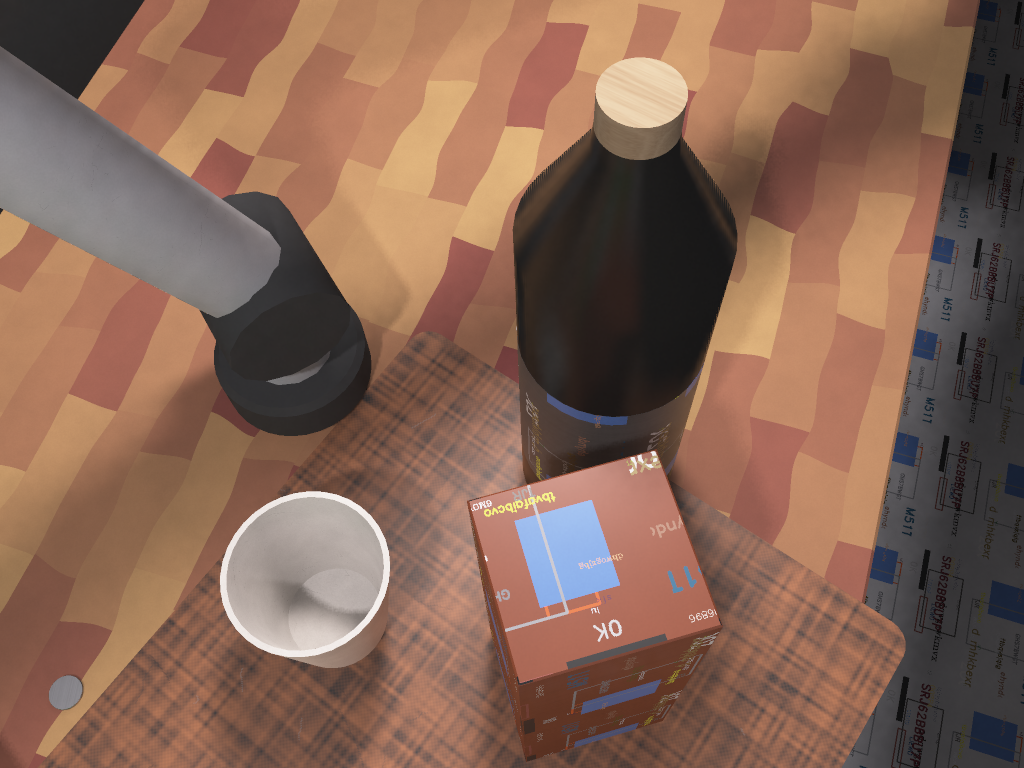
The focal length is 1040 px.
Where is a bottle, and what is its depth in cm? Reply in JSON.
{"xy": [618, 280], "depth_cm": 37.8}
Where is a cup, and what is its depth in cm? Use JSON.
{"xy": [309, 579], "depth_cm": 58.4}
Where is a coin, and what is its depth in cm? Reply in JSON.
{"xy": [66, 692], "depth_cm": 56.2}
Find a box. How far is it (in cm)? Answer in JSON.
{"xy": [592, 601], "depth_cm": 37.0}
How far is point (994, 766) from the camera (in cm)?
111.0
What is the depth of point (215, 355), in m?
0.618
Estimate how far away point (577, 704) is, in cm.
42.6
